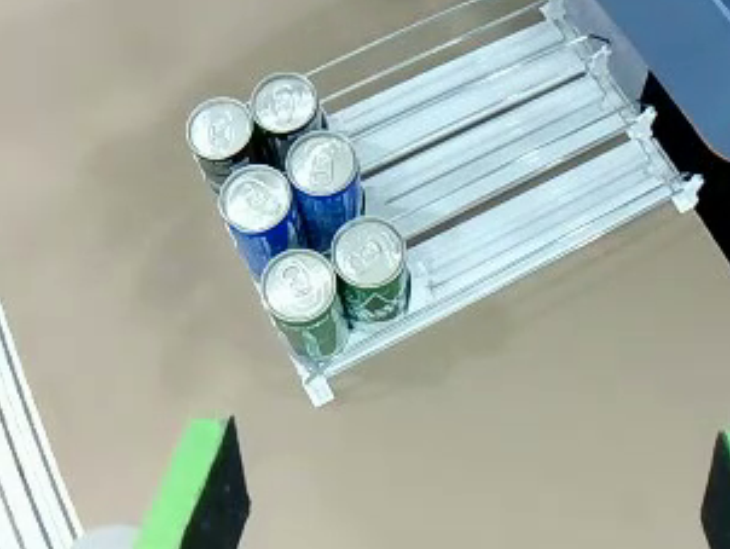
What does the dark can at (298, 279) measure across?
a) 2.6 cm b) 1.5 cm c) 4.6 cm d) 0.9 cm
c
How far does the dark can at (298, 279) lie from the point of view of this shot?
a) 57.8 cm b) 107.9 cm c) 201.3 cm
a
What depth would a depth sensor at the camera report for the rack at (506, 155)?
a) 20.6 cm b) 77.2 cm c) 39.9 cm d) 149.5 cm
b
